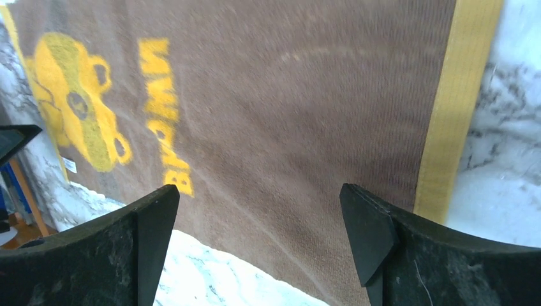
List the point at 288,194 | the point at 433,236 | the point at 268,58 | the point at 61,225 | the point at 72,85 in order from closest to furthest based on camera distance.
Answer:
the point at 433,236 → the point at 268,58 → the point at 288,194 → the point at 72,85 → the point at 61,225

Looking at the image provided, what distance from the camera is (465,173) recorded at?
0.426 ft

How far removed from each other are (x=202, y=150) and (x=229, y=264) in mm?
118

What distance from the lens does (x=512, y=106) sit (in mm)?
113

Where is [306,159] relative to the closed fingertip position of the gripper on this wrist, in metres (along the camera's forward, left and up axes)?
(0.027, -0.028, 0.015)

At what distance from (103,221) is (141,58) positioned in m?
0.18

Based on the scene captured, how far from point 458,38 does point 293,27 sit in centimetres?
7.9

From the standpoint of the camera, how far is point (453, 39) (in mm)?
115

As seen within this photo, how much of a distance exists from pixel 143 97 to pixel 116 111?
5.5 cm

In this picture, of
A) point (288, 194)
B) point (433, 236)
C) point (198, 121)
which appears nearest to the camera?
point (433, 236)

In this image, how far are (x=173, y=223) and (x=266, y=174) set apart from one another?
7.8cm

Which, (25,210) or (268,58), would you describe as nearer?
(268,58)

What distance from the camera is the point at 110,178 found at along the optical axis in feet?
1.14

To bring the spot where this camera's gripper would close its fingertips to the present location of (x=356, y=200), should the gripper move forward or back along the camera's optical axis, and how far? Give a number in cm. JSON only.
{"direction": "back", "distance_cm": 2.5}

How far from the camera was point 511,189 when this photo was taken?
0.401ft

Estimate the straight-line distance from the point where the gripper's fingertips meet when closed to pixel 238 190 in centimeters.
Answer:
7.6

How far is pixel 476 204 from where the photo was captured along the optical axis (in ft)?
0.43

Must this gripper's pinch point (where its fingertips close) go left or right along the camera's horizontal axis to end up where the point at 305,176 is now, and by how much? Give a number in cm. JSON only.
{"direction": "right", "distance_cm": 2.8}

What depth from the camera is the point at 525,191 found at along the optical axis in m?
0.12

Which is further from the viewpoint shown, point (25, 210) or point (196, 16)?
point (25, 210)

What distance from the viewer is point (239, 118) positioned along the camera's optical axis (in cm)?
19.5

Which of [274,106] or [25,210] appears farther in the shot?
[25,210]

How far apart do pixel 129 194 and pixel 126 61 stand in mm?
164

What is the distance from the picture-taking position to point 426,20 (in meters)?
0.12

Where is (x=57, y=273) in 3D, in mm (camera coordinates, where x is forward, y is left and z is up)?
(64, 50, -28)

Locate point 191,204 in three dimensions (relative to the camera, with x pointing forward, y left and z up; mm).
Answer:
(266, 78, -48)

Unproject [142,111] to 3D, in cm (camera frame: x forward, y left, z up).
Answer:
(25.5, 12.0, 4.0)
